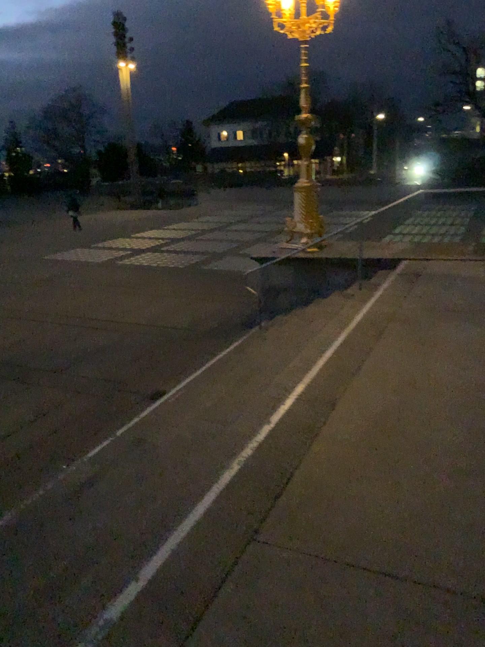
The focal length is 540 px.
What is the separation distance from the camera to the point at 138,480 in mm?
3271

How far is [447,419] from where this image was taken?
306 centimetres

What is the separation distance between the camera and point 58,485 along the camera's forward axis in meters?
4.06

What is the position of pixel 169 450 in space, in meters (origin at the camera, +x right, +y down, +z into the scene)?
(-0.48, 0.89, 3.59)

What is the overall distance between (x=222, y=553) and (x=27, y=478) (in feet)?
10.3

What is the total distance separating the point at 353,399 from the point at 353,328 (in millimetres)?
1437

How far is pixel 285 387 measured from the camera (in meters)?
3.84

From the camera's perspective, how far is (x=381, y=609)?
6.06 ft

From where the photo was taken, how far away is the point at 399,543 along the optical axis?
2.14 meters

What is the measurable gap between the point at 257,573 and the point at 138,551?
0.57 metres

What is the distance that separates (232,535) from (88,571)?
65cm

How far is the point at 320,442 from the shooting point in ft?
9.63

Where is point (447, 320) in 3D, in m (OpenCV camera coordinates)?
(1.78, 0.04, 4.66)

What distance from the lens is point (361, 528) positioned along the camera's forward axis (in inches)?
88.3

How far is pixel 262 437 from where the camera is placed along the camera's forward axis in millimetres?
3012

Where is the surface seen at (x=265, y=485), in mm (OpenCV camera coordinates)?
(114, 809, 2580)

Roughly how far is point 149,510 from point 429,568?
54.2 inches
